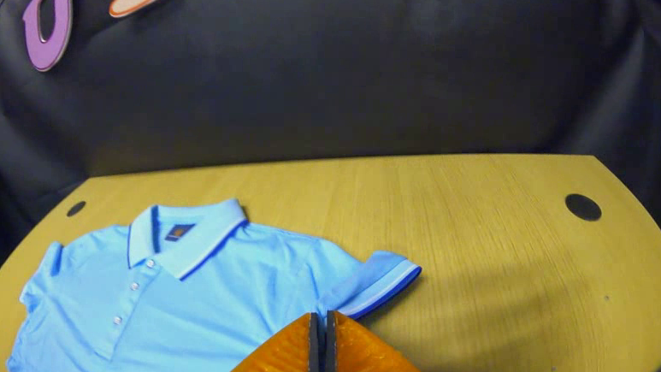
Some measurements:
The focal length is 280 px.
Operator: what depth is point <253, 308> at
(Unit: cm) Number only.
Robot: 20
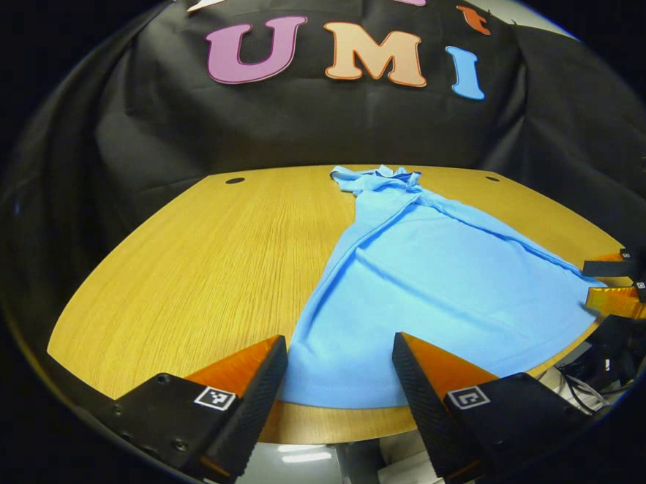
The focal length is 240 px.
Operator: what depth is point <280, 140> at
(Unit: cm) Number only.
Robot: 62
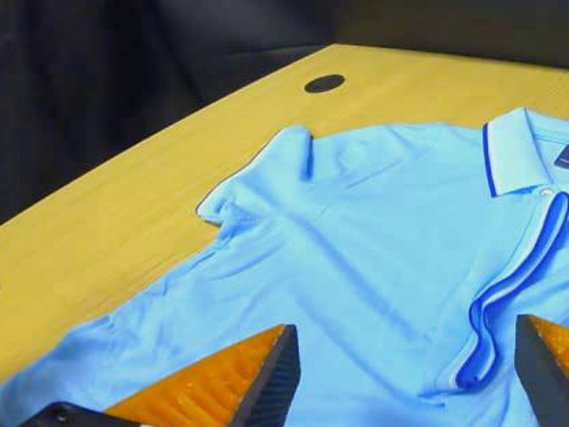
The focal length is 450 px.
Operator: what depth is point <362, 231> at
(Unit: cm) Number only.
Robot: 30
